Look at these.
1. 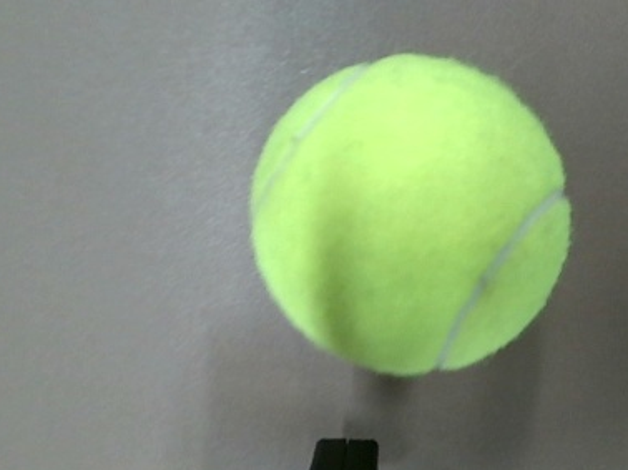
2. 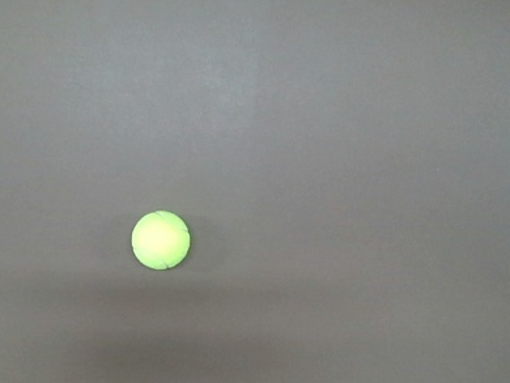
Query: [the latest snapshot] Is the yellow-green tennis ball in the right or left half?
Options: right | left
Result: left
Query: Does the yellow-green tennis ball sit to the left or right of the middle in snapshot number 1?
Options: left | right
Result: right
